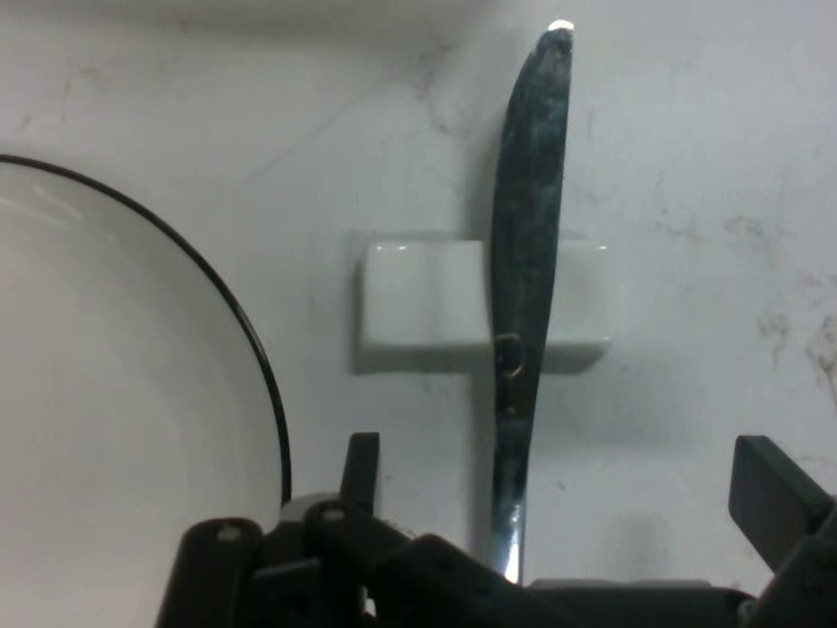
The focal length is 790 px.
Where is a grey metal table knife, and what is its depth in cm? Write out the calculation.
Pixel: (530, 170)
Edges: (491, 297), (550, 302)
Size in the image = √((550 - 491)² + (302 - 297)²) = 59 px
Actual size ≈ 1.6 cm
Depth = focal length × actual size / size in the image = 790 × 1.6 / 59 = 21.4 cm
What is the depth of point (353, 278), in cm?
23.1
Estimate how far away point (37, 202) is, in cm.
22.6
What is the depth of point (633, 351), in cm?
22.8
